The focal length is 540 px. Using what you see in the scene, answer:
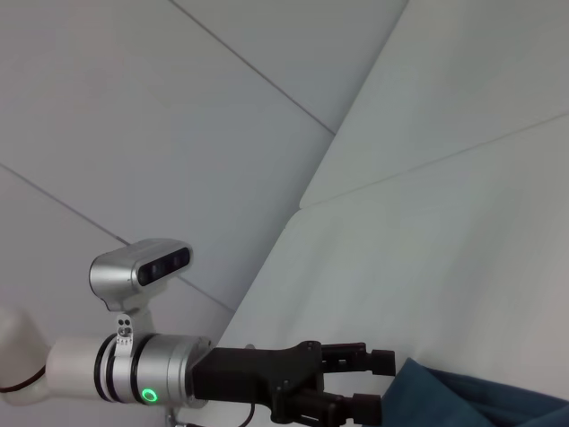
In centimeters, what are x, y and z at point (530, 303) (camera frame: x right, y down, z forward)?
(17.3, 6.3, 38.2)

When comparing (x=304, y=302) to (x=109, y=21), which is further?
(x=109, y=21)

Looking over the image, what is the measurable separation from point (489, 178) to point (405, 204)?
0.419ft

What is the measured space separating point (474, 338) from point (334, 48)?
2.598 ft

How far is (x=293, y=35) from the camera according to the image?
104.8 cm

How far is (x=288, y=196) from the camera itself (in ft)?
3.356

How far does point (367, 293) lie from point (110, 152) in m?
0.537

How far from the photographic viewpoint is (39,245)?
0.865 metres

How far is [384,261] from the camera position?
59.2cm

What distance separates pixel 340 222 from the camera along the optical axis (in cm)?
76.2

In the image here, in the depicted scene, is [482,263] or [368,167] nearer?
[482,263]

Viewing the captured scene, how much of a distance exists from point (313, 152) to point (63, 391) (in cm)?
69.0

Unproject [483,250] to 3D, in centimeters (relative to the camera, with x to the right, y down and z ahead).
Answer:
(16.8, 3.2, 46.1)

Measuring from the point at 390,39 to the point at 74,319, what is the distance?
0.782 metres

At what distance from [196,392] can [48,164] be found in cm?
58.6

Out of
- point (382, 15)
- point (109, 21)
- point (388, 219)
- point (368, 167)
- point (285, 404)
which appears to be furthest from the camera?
point (382, 15)

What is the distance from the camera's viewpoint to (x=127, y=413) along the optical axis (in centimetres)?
88.2

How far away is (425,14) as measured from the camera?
3.257ft

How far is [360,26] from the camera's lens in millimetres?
1104

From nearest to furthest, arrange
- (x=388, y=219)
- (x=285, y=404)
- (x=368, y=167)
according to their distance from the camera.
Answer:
(x=285, y=404)
(x=388, y=219)
(x=368, y=167)

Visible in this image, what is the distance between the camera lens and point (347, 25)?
1094mm

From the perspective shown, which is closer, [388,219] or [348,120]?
[388,219]

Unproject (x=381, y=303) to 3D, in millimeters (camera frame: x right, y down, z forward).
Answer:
(98, 91, 545)
